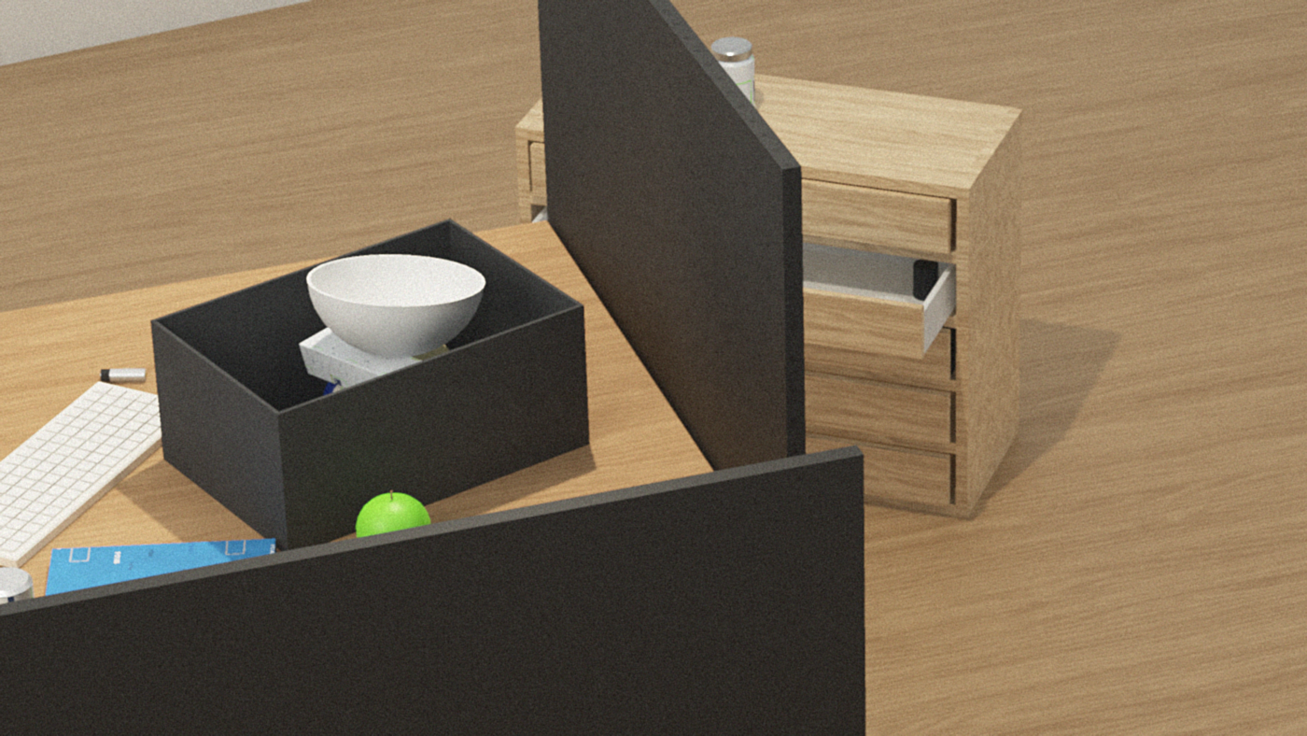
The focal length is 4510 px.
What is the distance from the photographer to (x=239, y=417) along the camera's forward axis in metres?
4.669

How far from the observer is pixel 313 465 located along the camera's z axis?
4645 millimetres

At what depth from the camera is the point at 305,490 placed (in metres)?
4.653

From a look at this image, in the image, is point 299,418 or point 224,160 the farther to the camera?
point 224,160

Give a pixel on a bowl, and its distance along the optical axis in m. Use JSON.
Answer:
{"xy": [395, 302], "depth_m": 4.869}

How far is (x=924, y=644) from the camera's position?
6070mm

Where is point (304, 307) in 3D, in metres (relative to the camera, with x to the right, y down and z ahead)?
(-0.378, -0.065, 4.891)

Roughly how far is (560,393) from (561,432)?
48 mm

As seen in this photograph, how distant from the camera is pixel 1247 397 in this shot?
261.21 inches

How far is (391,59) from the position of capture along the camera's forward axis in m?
7.759

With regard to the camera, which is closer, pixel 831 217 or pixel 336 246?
pixel 831 217

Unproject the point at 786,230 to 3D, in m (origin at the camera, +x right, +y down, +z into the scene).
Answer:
(0.130, -0.135, 4.418)

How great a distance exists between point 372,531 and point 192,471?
286mm

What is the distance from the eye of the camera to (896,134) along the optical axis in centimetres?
626.2

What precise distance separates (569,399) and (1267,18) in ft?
10.692

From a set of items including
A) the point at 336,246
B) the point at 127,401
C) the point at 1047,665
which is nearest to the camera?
the point at 127,401

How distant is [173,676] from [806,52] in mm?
3708

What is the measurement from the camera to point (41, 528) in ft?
15.457
